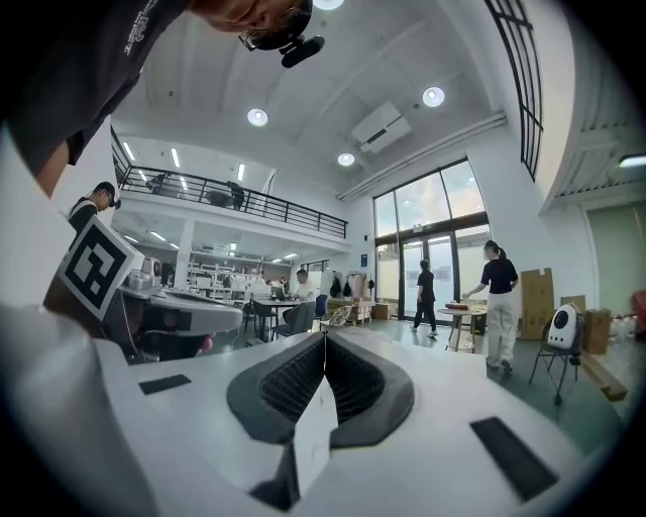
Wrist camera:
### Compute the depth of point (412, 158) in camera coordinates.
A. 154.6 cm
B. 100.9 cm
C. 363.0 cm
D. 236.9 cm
C

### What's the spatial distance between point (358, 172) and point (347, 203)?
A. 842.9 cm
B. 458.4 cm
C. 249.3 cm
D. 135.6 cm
D

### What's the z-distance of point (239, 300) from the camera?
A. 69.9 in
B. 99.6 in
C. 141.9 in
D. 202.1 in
C

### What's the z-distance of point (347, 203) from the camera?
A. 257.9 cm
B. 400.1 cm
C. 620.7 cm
C

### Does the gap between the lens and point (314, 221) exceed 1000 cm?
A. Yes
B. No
B

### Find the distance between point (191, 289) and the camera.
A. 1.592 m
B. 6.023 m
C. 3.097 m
C

